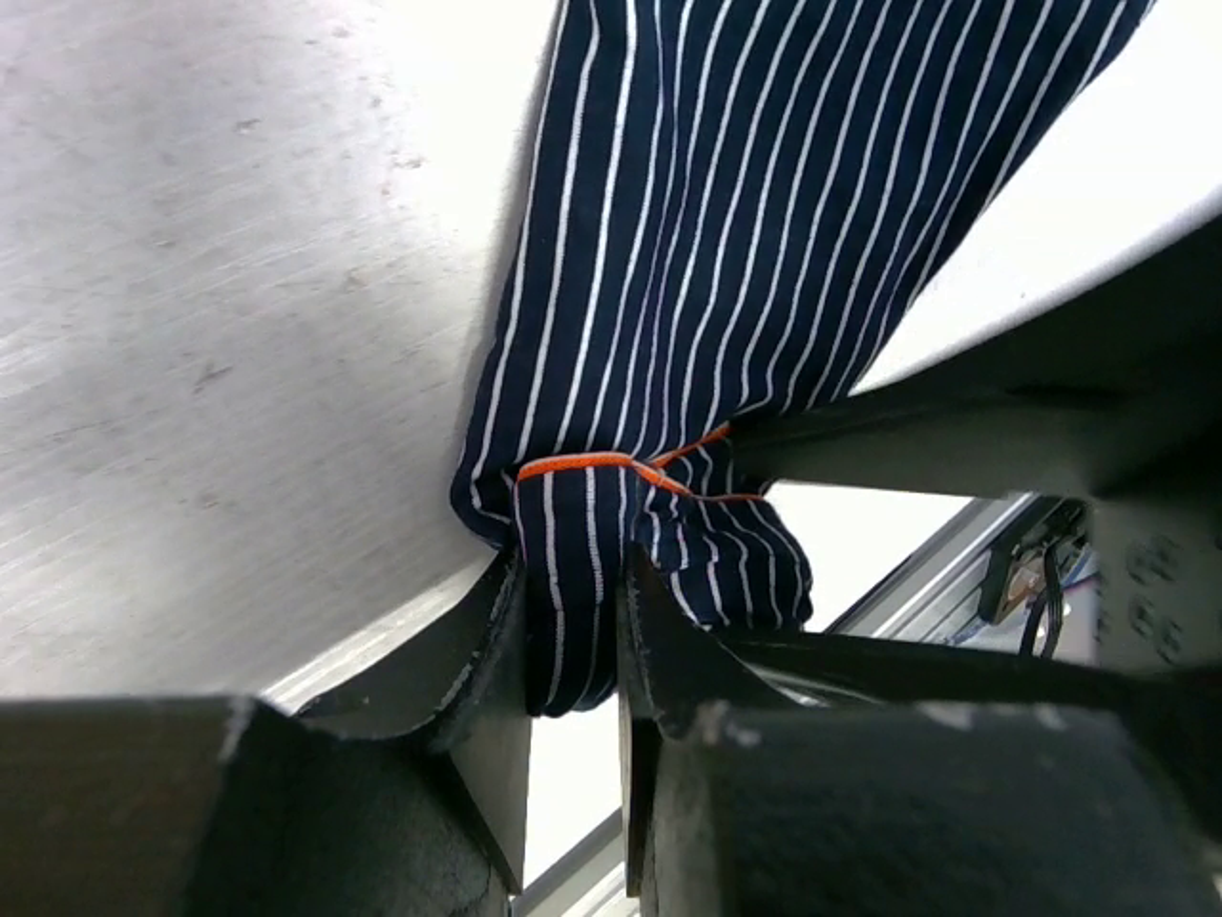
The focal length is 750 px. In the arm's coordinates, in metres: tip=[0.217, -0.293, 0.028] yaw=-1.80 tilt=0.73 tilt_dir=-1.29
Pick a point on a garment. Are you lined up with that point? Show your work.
Garment: pixel (760, 170)
Going straight down, the gripper lands at: (537, 515)
Offset right in the image ≈ 0.053 m
Offset up in the image ≈ 0.065 m
Image right, in the arm's axes = (cos(yaw), sin(yaw)) = (cos(-1.80), sin(-1.80)) = (-0.227, -0.974)
Image up, in the arm's axes = (-sin(yaw), cos(yaw)) = (0.974, -0.227)
Move = offset right · image right + offset up · image up = 0.053 · (-0.227, -0.974) + 0.065 · (0.974, -0.227) = (0.051, -0.066) m
Target = tip + move = (0.217, -0.293) + (0.051, -0.066) = (0.268, -0.359) m
Distance to move = √(0.051² + (-0.066)²) = 0.083 m
Lined up (within 0.02 m)? 0.083 ≥ 0.02, so no
